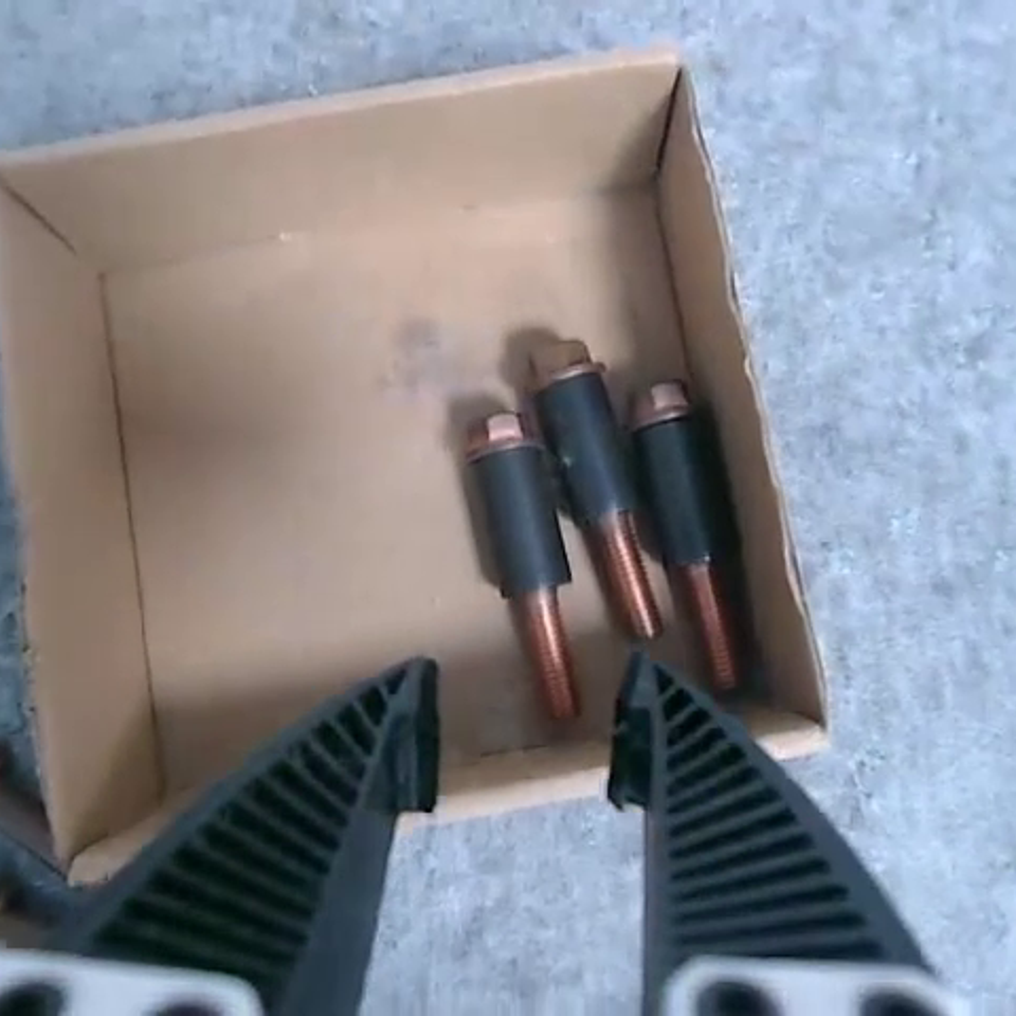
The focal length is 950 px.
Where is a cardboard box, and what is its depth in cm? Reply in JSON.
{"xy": [261, 307], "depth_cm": 25.1}
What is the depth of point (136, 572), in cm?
24.3
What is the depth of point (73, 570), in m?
0.21
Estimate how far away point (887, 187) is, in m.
0.25
